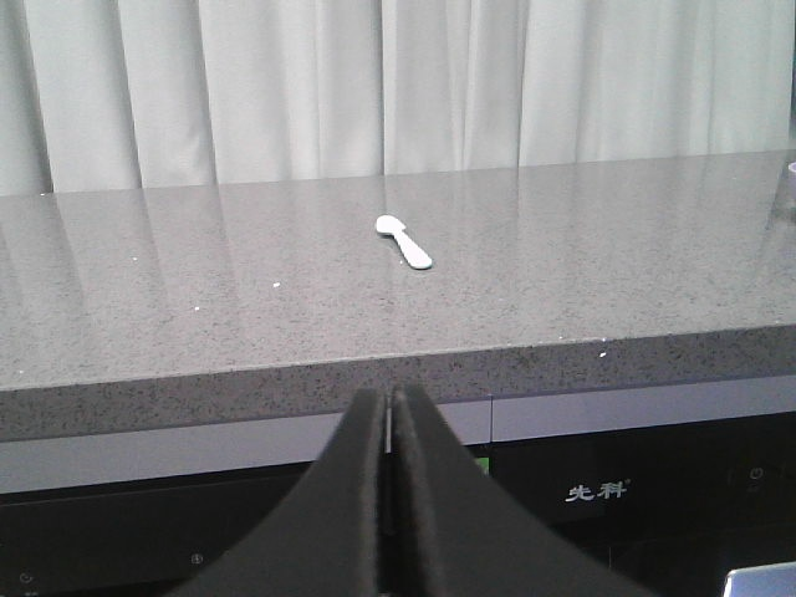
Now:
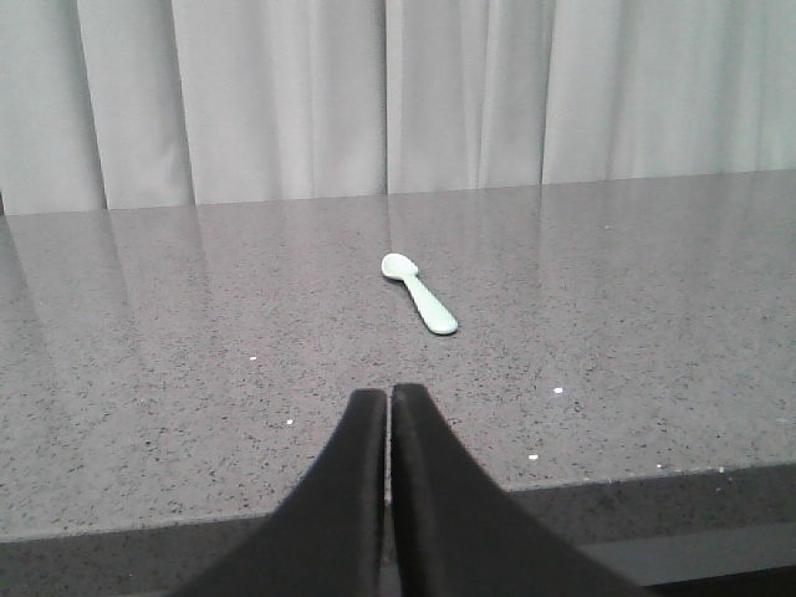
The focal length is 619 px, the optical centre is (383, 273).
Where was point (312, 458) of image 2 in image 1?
[322, 336]
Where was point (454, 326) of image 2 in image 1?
[430, 264]
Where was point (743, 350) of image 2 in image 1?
[644, 275]
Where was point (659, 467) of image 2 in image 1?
[561, 338]
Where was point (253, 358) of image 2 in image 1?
[276, 285]
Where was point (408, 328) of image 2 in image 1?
[394, 266]
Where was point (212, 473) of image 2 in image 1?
[253, 345]
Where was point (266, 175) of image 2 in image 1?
[279, 159]
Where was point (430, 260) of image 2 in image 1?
[417, 222]
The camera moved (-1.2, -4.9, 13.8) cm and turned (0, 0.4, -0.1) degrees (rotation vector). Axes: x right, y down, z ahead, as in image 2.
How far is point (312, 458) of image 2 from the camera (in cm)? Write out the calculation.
Match in image 1: (322, 336)
Lens distortion: small
Corrected for the turn = (322, 336) rotated by (0, -0.4, 0.1) degrees = (318, 336)
Shift in y = 336 − 458 = -122 px
Pixels from centre = 336 − 273 = 63 px
Depth = (focal length × move down − pixels from centre × move ahead) / shift = (619 × (-4.9) − 63 × 13.8) / (-122) = (-3033.1 − 869.4) / (-122) = -3902.5 / (-122) = 32.0 cm
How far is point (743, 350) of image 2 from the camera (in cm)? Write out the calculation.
Match in image 1: (644, 275)
Lens distortion: small
Corrected for the turn = (644, 275) rotated by (0, -0.4, 0.1) degrees = (639, 275)
Shift in x = 639 − 743 = -104 px
Pixels from centre = 639 − 383 = 256 px
Depth = (focal length × move right − pixels from centre × move ahead) / shift = (619 × (-1.2) − 256 × 13.8) / (-104) = (-742.8 − 3532.8) / (-104) = -4275.6 / (-104) = 41.1 cm
